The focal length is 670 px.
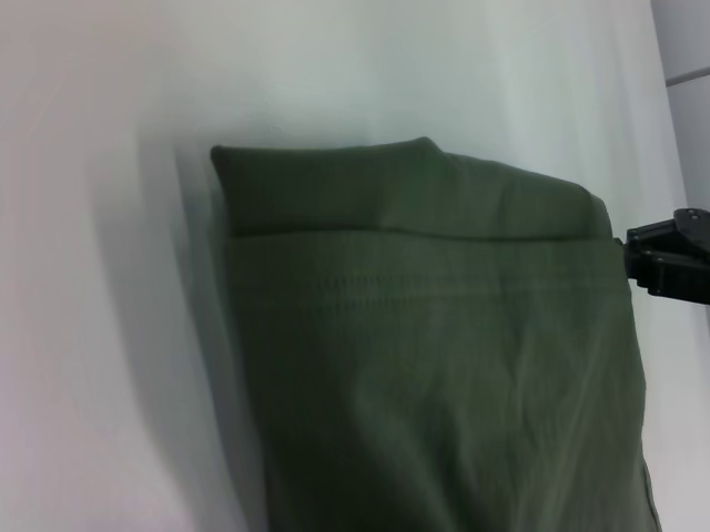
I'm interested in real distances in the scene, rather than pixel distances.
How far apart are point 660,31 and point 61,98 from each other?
0.709m

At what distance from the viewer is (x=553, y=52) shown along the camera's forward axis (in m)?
0.438

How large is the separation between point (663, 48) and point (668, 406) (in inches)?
16.26

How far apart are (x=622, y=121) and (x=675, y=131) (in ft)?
0.753

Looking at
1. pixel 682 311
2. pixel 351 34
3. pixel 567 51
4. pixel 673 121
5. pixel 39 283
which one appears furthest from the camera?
pixel 673 121

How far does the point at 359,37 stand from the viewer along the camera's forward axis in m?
0.288

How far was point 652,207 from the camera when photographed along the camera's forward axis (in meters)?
0.586

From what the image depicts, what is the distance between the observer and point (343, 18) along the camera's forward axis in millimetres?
284

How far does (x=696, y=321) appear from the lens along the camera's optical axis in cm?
65.3

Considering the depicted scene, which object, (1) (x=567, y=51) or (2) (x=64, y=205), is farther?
(1) (x=567, y=51)

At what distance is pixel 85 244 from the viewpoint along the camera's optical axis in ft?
0.661

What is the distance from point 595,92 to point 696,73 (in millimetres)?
302

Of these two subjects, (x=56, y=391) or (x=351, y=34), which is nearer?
(x=56, y=391)

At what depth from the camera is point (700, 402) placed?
0.618 meters

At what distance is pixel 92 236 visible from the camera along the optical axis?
20.3cm

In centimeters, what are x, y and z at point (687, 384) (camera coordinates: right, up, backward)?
(29.1, -9.8, -58.5)

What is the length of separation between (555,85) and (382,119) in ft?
0.635

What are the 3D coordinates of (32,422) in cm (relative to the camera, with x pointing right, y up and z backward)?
(-8.6, -4.2, -18.6)

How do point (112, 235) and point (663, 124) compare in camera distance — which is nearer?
point (112, 235)

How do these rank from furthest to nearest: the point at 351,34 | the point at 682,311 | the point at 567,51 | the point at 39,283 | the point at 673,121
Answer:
1. the point at 673,121
2. the point at 682,311
3. the point at 567,51
4. the point at 351,34
5. the point at 39,283

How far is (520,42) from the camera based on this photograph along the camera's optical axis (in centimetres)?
39.7

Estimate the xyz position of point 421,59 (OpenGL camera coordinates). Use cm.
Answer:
(3.4, 9.7, -31.2)

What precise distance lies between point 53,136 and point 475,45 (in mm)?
228
